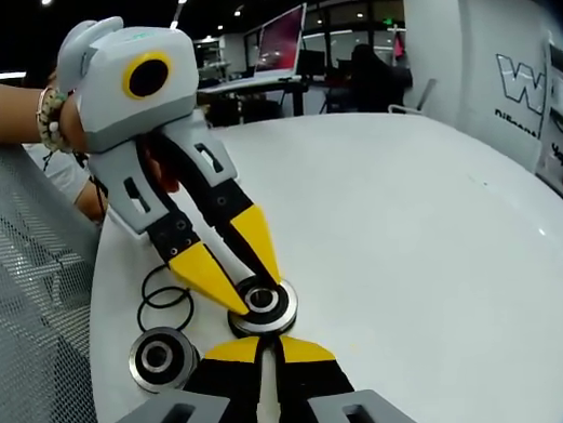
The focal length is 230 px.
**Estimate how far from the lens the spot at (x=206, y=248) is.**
Around 12.1 cm.

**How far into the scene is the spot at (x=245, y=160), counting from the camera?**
Around 34.8 cm.

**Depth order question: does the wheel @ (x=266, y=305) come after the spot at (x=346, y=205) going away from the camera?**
No.

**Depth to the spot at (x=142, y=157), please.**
Around 11.9 cm.

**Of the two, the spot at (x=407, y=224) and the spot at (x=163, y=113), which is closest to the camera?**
The spot at (x=163, y=113).

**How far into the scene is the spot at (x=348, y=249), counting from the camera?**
Around 18.8 cm.

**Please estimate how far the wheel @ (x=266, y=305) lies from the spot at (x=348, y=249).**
Around 9.3 cm.

